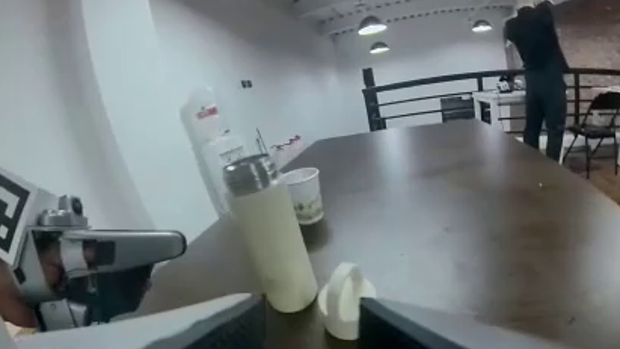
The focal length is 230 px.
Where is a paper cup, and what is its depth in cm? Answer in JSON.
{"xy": [303, 192], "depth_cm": 37.3}
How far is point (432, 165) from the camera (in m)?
0.53
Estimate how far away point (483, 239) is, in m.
0.26
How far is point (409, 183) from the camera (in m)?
0.46
